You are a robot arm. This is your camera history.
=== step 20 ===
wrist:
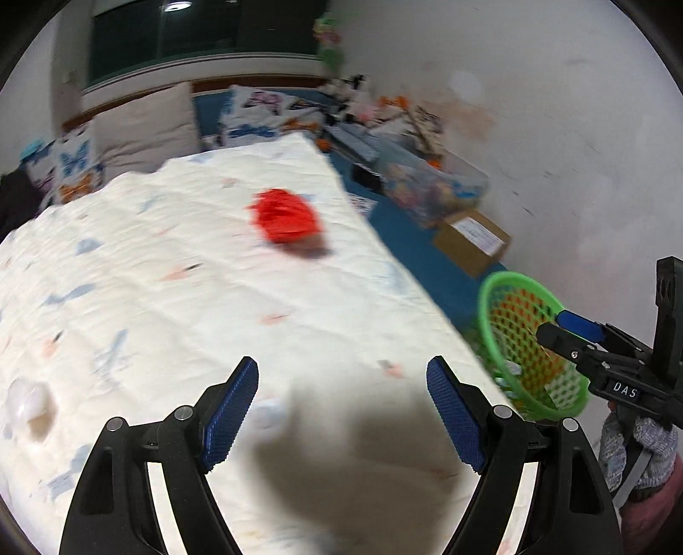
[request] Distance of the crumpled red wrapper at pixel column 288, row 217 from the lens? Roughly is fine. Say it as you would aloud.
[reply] twenty-six centimetres
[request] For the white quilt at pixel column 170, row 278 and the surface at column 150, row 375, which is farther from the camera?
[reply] the white quilt at pixel column 170, row 278
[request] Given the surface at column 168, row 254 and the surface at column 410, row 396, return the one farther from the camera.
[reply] the surface at column 168, row 254
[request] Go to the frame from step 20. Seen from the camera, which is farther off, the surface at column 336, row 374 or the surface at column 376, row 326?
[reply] the surface at column 376, row 326
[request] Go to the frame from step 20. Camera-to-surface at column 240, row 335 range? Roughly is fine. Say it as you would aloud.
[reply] twenty centimetres
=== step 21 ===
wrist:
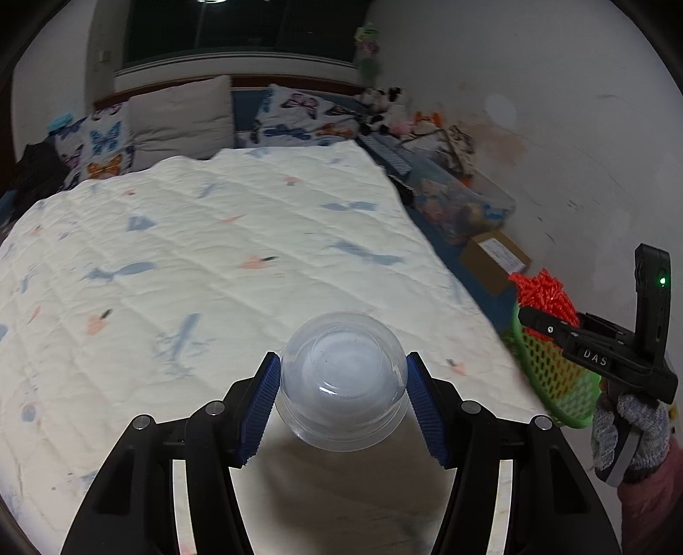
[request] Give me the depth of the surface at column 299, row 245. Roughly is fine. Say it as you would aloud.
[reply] twenty-nine centimetres
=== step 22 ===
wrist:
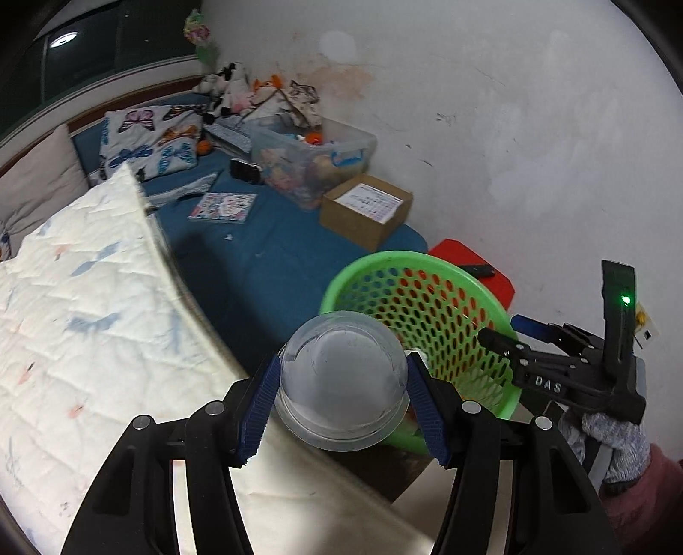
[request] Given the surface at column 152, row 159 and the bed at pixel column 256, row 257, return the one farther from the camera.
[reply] the surface at column 152, row 159
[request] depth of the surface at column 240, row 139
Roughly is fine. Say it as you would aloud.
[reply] one hundred three centimetres
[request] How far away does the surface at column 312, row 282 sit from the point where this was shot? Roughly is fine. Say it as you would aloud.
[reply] sixty-seven centimetres
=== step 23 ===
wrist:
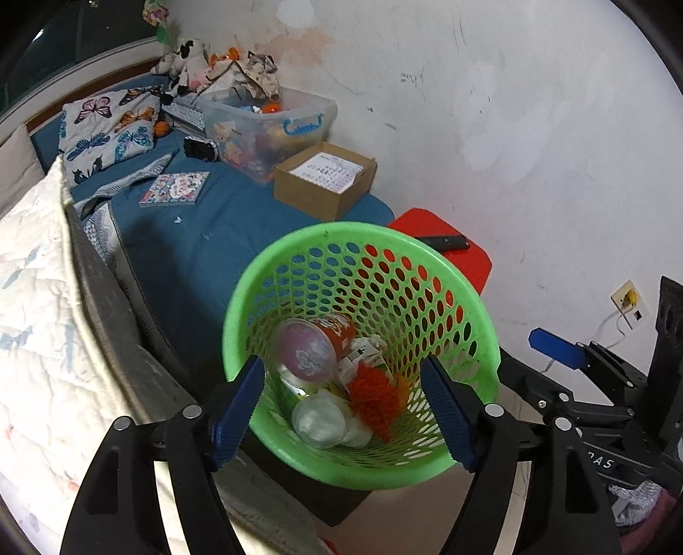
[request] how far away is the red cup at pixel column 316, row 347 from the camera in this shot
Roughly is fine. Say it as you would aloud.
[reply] twenty-nine centimetres
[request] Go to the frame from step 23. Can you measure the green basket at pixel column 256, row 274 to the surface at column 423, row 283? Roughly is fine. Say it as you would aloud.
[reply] twenty centimetres
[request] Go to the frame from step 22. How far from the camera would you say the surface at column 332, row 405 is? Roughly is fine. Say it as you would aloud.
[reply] ten centimetres
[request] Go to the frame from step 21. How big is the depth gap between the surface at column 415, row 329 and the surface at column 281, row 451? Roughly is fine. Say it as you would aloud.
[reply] ten centimetres
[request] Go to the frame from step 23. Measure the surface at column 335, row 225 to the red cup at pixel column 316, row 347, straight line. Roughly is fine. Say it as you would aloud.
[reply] fourteen centimetres
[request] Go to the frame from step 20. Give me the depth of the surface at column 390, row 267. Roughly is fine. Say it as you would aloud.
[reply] twenty-nine centimetres
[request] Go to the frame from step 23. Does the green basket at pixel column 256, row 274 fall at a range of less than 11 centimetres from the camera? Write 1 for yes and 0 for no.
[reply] 0
